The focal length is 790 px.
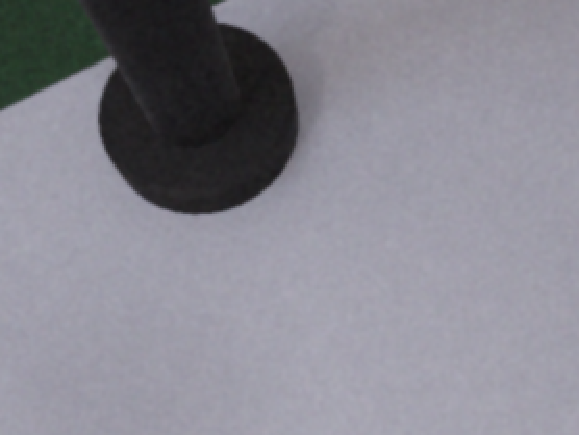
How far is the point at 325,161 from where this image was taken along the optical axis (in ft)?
1.213

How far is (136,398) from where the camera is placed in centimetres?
33.5

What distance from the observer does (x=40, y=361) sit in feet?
1.140

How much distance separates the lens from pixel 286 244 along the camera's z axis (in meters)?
0.356

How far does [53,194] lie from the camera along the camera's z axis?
37.9 cm

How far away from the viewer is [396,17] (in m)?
0.396

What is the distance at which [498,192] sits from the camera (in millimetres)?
354

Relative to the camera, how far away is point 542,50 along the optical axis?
0.379 meters
